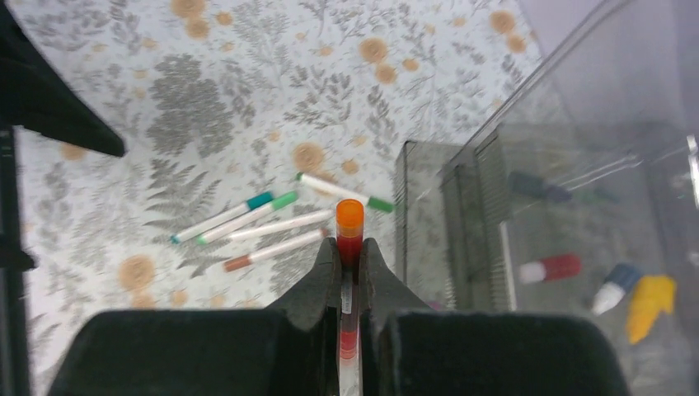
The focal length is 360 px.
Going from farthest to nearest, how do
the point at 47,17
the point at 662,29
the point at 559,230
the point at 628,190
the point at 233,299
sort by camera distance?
the point at 47,17 → the point at 233,299 → the point at 559,230 → the point at 628,190 → the point at 662,29

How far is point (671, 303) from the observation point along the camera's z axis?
28.1 cm

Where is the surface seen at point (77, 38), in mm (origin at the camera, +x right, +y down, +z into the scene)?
(-366, -217, 468)

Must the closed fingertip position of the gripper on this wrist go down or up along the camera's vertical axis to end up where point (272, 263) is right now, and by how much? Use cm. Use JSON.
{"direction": "down", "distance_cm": 5.3}

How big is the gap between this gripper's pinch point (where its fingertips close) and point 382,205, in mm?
290

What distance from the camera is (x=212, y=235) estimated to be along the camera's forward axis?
0.41m

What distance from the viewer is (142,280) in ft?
1.32

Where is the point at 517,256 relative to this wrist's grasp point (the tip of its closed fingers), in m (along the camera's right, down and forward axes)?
(0.131, 0.025, 0.132)

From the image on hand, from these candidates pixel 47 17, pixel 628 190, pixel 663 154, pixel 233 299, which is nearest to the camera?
pixel 663 154

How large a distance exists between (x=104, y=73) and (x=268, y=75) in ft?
0.69

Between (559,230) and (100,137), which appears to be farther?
(559,230)

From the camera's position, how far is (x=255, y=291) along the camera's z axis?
408mm

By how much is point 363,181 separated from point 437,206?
9.7cm

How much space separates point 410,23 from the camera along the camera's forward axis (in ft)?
1.68

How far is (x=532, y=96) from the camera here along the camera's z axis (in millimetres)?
259

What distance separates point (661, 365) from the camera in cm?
28.5

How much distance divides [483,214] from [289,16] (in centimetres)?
38.2

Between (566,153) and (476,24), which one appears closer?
(566,153)

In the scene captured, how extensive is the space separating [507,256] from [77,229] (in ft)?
1.51

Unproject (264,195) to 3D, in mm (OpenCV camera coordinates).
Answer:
(-106, -7, 426)

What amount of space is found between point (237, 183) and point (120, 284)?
171 millimetres

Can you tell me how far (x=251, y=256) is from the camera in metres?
0.41

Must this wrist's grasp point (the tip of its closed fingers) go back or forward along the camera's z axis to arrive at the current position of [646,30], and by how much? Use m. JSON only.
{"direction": "forward", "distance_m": 0.042}

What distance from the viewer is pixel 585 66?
0.726 feet

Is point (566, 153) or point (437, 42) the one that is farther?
point (437, 42)

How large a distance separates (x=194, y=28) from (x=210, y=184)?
225 millimetres

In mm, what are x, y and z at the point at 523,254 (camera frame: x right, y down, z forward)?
(143, 44, 299)
